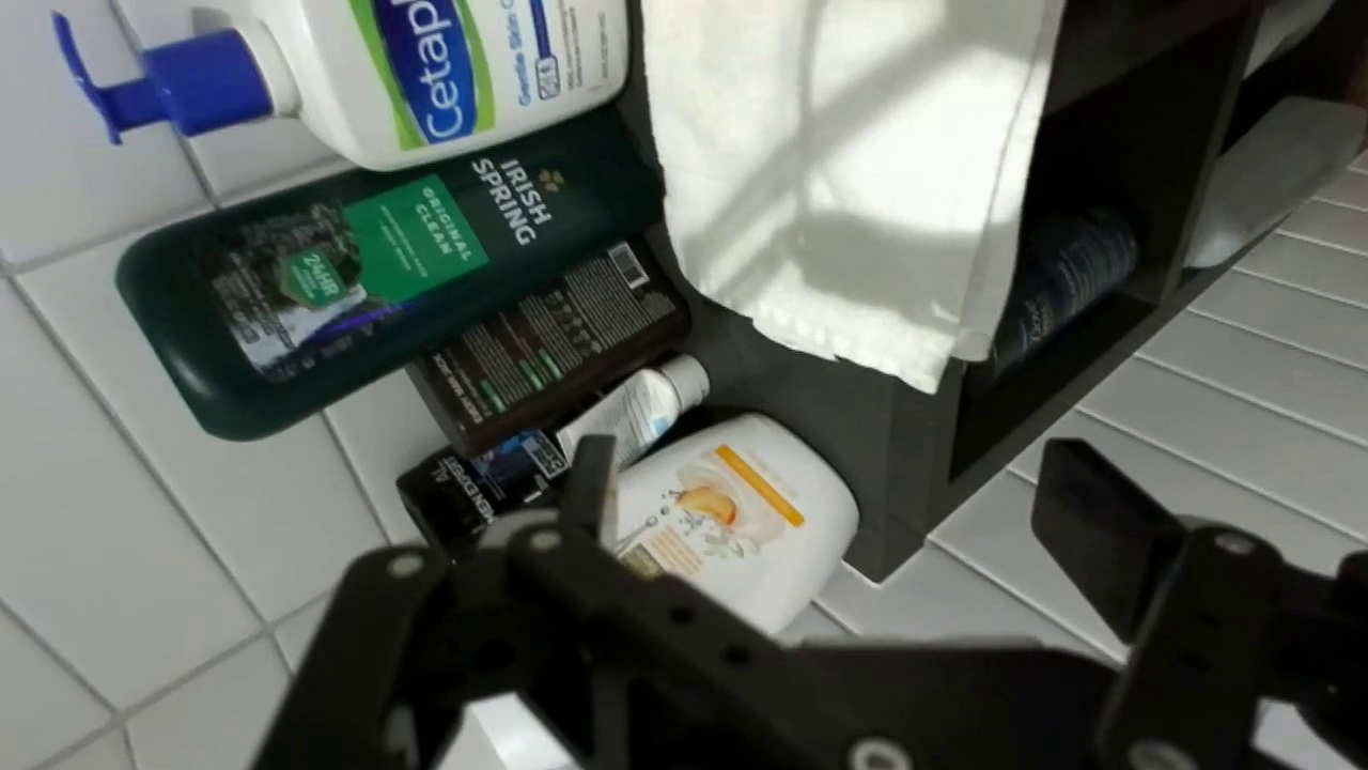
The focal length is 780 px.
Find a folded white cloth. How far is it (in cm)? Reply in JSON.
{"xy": [834, 171], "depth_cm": 28.4}
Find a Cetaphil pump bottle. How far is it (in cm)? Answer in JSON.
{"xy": [480, 65], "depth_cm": 31.2}
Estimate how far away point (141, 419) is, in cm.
33.4
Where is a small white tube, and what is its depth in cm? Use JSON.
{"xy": [641, 412], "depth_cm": 42.9}
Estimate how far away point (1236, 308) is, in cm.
55.2
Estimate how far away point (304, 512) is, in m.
0.400
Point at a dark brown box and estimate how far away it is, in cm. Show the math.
Position in the image: (556, 348)
Endpoints: (437, 422), (658, 282)
Apparent size = √((658 − 437)² + (422 − 282)²) = 262 px
True size ≈ 13.4 cm
Distance = focal length × true size ÷ apparent size = 780 × 13.4 ÷ 262 = 39.9 cm
